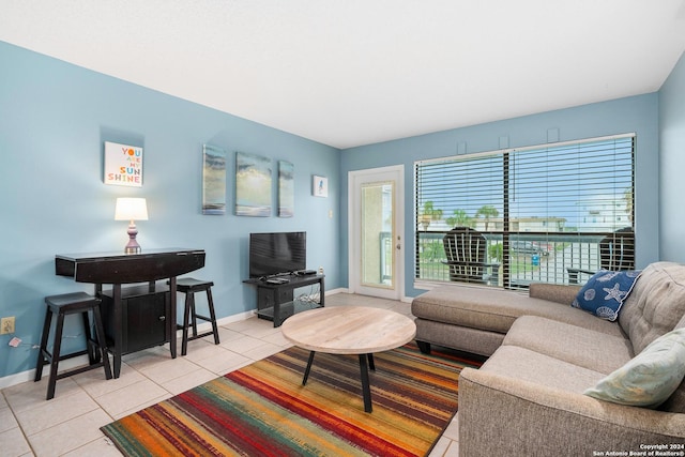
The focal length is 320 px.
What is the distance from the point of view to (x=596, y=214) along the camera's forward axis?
3252mm

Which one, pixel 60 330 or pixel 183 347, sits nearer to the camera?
pixel 60 330

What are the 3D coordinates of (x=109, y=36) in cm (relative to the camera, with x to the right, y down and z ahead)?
(-156, -128, 213)

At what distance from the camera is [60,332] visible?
6.84ft

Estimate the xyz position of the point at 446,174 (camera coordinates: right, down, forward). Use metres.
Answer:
(1.38, -0.71, 4.21)

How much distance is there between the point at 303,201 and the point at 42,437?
11.1ft

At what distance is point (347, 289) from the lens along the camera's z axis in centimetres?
516

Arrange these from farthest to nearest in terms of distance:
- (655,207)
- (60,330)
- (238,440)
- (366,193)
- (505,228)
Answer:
(366,193) > (505,228) > (655,207) > (60,330) > (238,440)

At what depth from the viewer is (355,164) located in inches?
199

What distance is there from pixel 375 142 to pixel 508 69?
2397 millimetres

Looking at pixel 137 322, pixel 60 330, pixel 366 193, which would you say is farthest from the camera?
pixel 366 193

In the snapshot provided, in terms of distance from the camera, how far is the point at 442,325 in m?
2.65

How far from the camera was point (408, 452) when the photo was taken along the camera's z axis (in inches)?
60.7

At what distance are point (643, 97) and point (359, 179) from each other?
131 inches

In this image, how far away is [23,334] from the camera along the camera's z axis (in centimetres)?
224

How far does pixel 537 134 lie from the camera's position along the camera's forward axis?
11.6ft

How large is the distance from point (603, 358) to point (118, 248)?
347 cm

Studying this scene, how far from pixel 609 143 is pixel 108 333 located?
484 centimetres

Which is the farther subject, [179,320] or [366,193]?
[366,193]

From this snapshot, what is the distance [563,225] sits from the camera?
343 cm

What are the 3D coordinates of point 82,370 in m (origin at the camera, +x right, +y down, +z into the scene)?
(-1.81, 0.99, 2.22)

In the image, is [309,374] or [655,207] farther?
[655,207]

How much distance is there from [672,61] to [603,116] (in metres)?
0.79
